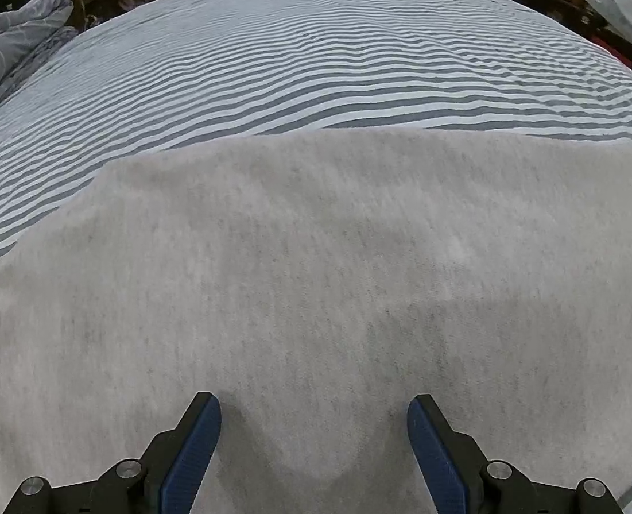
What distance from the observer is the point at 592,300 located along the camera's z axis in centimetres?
13.4

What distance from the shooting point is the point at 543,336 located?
0.419 feet

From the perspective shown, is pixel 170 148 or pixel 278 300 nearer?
pixel 278 300

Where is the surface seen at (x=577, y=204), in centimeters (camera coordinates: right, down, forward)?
(15.6, -3.7, 17.0)

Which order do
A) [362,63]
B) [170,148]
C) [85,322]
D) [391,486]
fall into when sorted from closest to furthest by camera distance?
[391,486], [85,322], [170,148], [362,63]

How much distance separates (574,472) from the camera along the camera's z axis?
96 millimetres

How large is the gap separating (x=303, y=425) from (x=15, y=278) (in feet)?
0.60

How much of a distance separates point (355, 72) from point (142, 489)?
1.013ft

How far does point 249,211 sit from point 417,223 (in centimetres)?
8.0

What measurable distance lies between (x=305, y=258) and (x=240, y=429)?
0.253ft

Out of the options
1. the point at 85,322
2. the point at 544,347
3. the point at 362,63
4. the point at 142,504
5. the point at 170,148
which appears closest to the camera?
the point at 142,504

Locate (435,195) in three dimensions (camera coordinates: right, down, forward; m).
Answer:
(0.062, -0.033, 0.175)

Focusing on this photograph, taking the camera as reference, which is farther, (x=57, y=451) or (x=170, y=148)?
(x=170, y=148)

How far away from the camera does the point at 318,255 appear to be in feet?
0.52

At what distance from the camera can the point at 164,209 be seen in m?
0.17

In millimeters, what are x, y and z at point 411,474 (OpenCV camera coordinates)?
(35, 75, 105)

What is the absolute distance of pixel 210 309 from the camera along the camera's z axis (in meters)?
0.14

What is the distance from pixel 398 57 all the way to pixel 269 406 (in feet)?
1.04

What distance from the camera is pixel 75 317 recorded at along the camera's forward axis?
0.488ft

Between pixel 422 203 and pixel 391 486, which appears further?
pixel 422 203

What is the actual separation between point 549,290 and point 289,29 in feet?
1.35

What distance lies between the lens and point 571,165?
19.1 cm

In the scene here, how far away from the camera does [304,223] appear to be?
167 mm
